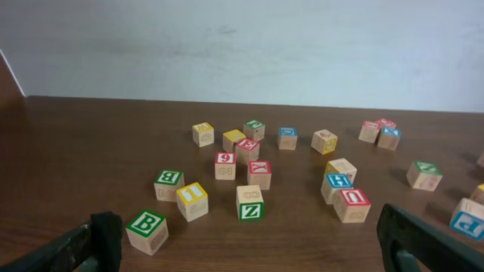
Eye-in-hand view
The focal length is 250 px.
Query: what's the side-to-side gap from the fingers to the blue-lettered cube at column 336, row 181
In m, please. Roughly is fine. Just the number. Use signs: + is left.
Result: -0.13
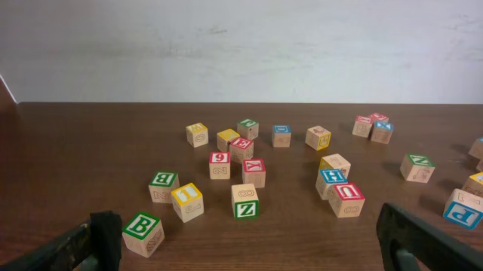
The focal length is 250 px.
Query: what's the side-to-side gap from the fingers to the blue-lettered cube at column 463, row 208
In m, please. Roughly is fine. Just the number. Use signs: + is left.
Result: -0.27
